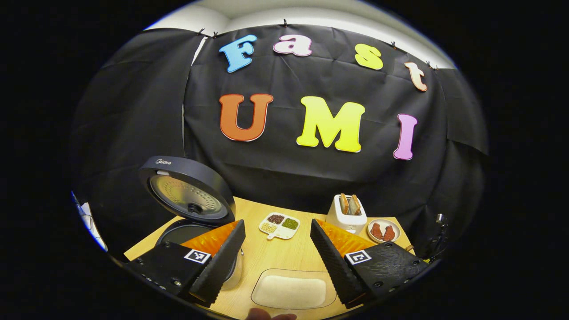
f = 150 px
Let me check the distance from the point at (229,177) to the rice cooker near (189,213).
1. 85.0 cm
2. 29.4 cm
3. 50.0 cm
3.

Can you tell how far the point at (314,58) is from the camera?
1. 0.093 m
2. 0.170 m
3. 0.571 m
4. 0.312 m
3.

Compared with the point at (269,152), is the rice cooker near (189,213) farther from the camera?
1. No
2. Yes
1.

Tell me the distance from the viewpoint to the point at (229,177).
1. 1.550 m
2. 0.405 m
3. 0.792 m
3.

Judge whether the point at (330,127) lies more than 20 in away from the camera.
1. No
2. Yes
2.

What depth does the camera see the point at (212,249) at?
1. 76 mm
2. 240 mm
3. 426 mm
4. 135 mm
1.

